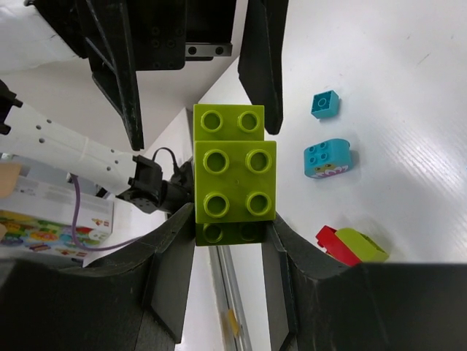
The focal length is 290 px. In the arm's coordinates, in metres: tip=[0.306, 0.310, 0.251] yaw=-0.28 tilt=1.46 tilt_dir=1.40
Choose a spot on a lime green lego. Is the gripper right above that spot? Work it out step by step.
Lime green lego: pixel (363, 248)
Where the gripper would land: (389, 277)
Error right in the image: about -0.008 m
Error up in the image: about 0.026 m
Image right, in the arm's axes = (cos(yaw), sin(yaw)) = (cos(-0.28), sin(-0.28)) = (0.961, -0.276)
Image up, in the arm's axes = (-sin(yaw), cos(yaw)) = (0.276, 0.961)
Move = error right * image right + error up * image up = -0.008 * (0.961, -0.276) + 0.026 * (0.276, 0.961) = (-0.001, 0.027) m
Target = tip + move = (0.306, 0.310) + (-0.001, 0.027) = (0.305, 0.337) m
Length of the move = sqrt((-0.001)^2 + 0.027^2) = 0.027 m
Lined up (within 0.02 m)? 0.027 >= 0.02, so no
